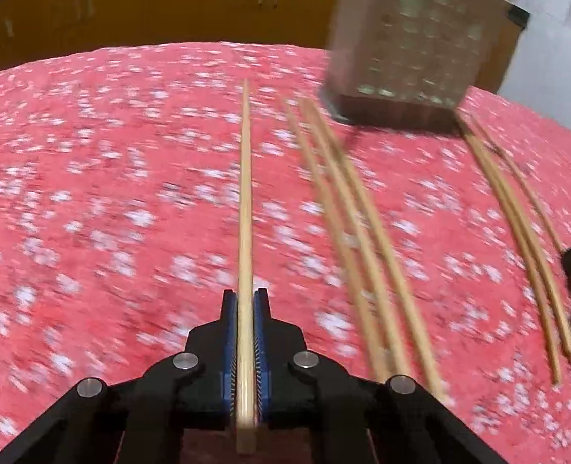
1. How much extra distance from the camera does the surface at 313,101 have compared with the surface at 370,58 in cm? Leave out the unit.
5.5
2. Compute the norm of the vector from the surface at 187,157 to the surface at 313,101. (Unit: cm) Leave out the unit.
12.4
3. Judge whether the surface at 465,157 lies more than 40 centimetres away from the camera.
no
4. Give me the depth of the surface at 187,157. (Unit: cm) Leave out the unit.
18.1
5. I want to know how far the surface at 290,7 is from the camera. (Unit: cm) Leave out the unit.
106.3
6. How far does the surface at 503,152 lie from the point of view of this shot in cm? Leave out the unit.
26.8
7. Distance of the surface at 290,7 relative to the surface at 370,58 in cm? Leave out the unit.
119.2
